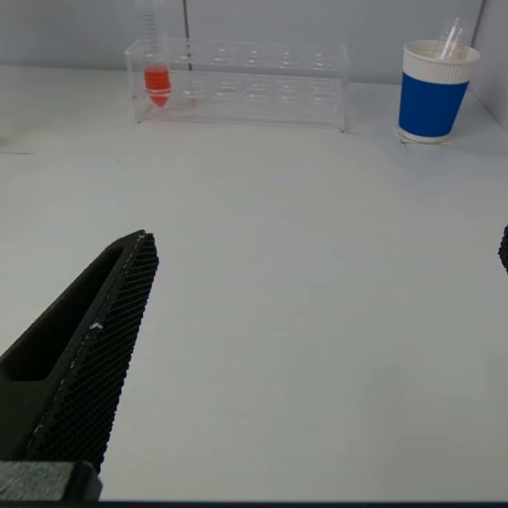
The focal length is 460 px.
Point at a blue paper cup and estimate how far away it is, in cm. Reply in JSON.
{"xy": [435, 78], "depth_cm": 45.3}
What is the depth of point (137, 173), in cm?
42.3
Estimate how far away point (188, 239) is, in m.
0.350
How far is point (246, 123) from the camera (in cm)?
52.0
